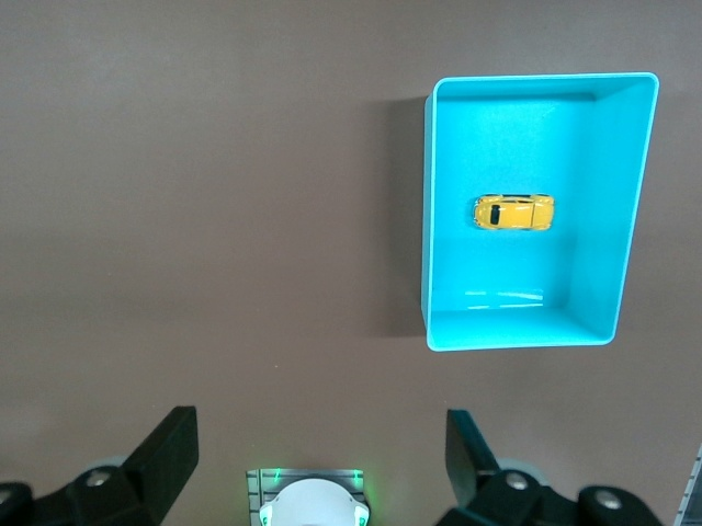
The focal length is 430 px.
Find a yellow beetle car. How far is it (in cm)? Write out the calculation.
Location: (522, 213)
Edge pixels: (474, 212), (553, 212)
Size in pixels = 553 - 474 = 79 px
Real size ≈ 10.3 cm
Distance = focal length · real size / size in pixels = 430 · 10.3 / 79 = 56.1 cm
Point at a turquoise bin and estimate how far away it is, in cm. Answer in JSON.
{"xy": [566, 137], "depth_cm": 55.7}
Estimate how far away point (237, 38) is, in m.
0.515
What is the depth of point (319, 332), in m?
0.633
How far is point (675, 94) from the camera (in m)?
0.541
